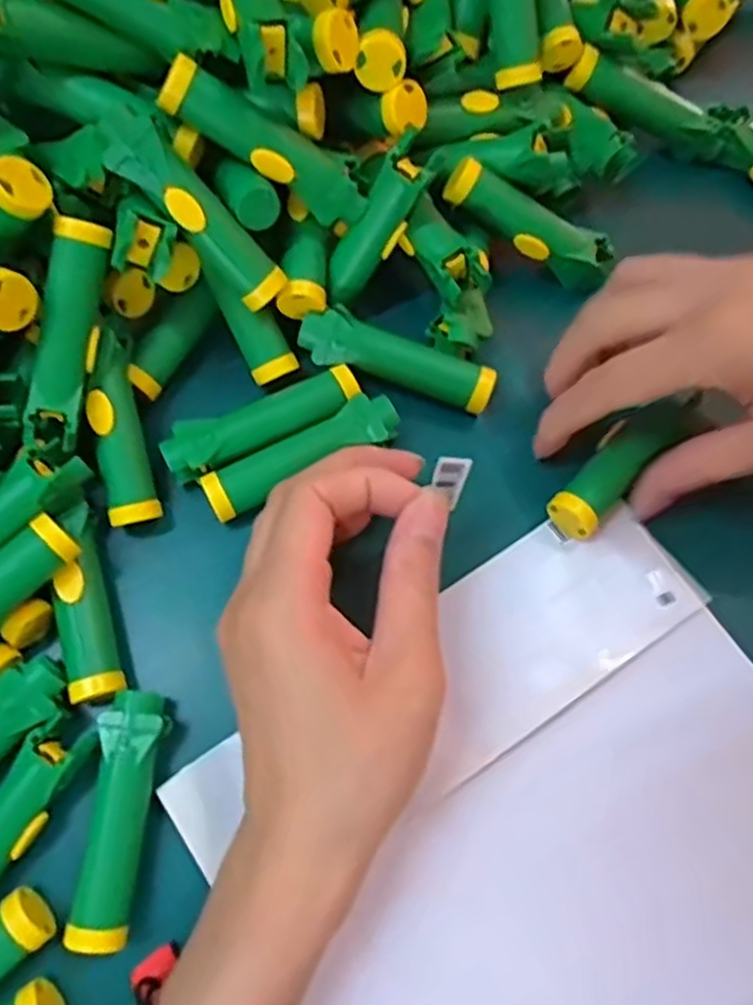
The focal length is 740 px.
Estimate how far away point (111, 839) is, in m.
0.246
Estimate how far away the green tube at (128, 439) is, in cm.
28.7
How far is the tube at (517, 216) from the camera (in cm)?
32.2
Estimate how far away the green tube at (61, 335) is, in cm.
26.9
